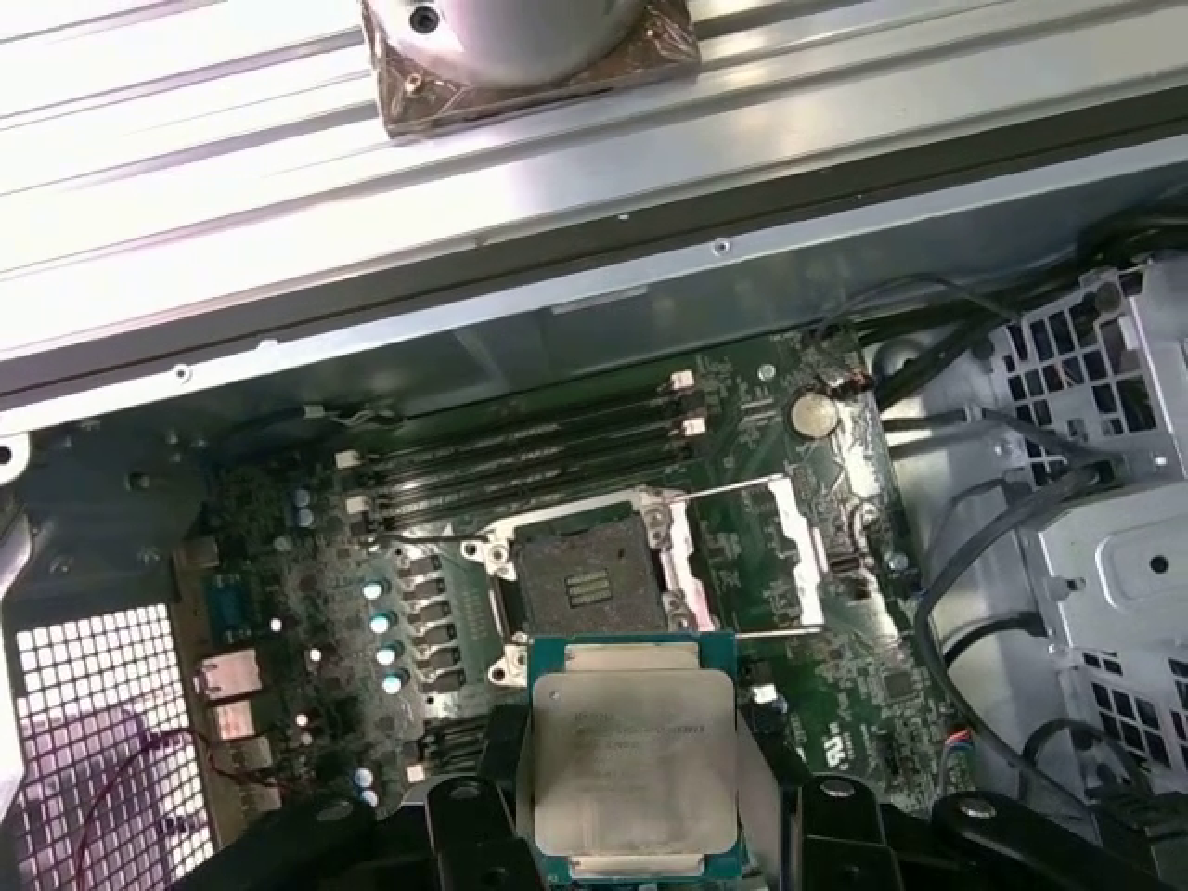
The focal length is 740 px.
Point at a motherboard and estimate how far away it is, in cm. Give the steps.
Position in the image: (374, 574)
Edges: (199, 684), (915, 561)
Apparent size = √((915 - 199)² + (684 - 561)²) = 726 px
Actual size ≈ 30.4 cm
Distance = focal length · actual size / apparent size = 740 · 30.4 / 726 = 31.0 cm
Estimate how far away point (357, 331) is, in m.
0.183
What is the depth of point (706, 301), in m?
0.254
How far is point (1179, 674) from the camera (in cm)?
26.7
